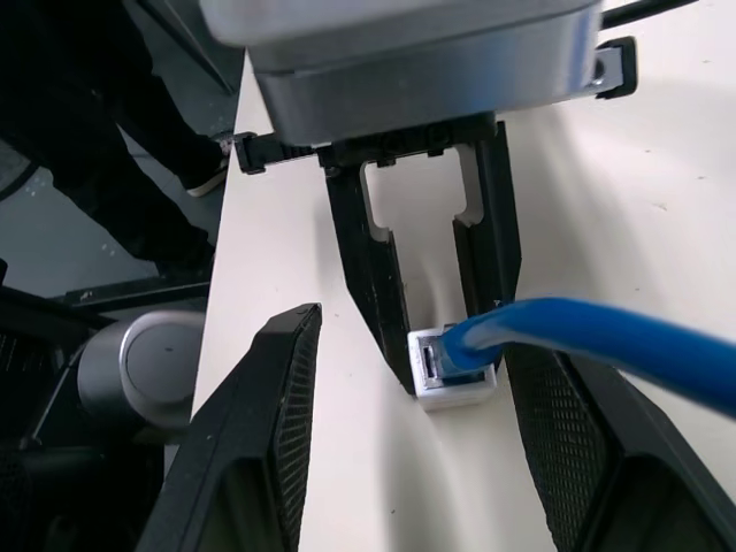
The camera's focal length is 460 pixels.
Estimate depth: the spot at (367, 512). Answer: 14.3cm
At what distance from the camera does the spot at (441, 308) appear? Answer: 16.4cm
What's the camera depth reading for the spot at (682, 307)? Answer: 14.4cm
